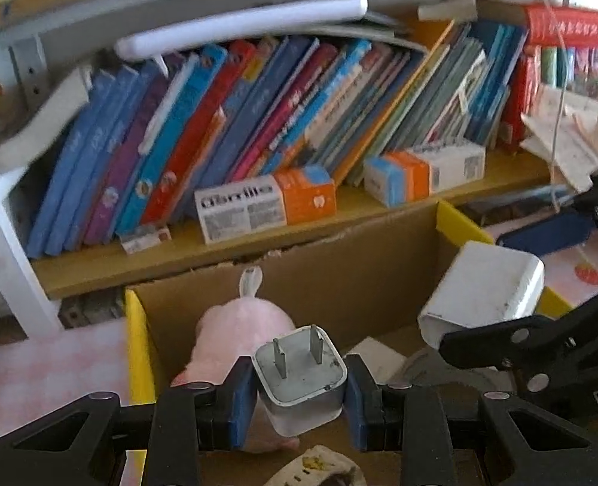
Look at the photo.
1. What's the camera's distance to the spot at 404,32? Tell me briefly.
The spot at 404,32 sits 486 mm from the camera.
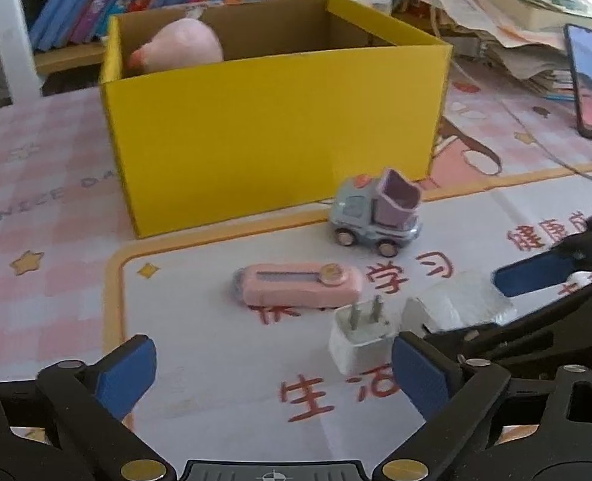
2. What's the camera's distance to the spot at 23,312? Tell me briefly.
The spot at 23,312 sits 245 mm from the camera.
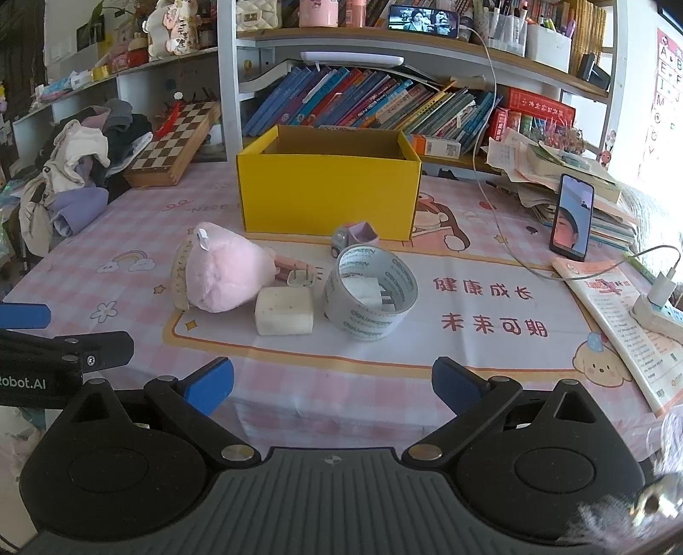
3. What's the camera's distance to the spot at 328,173? Tell me briefly.
The spot at 328,173 sits 380 mm from the camera.
